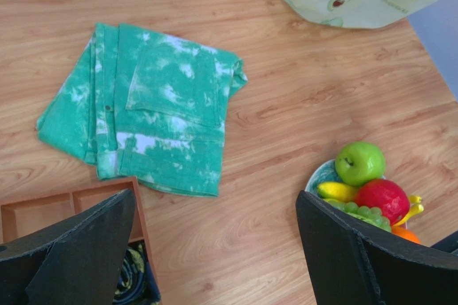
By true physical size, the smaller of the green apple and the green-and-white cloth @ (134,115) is the green apple.
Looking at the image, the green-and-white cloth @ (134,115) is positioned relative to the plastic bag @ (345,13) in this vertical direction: down.
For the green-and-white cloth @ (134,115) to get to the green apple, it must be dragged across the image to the right.
